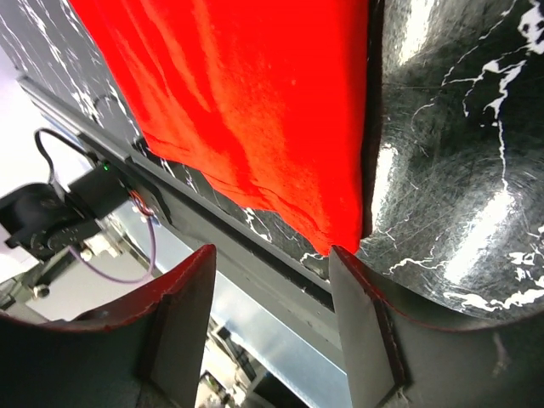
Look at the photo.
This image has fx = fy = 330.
the metal rail at (x=280, y=297) camera depth - 34.4 centimeters
the spot at pixel (x=138, y=44) ↔ the metal rail at (x=280, y=297) distance - 25.6 centimeters
the spot at pixel (x=413, y=61) distance from viewpoint - 10.6 centimeters
the spot at pixel (x=222, y=95) depth from viewpoint - 18.1 centimeters
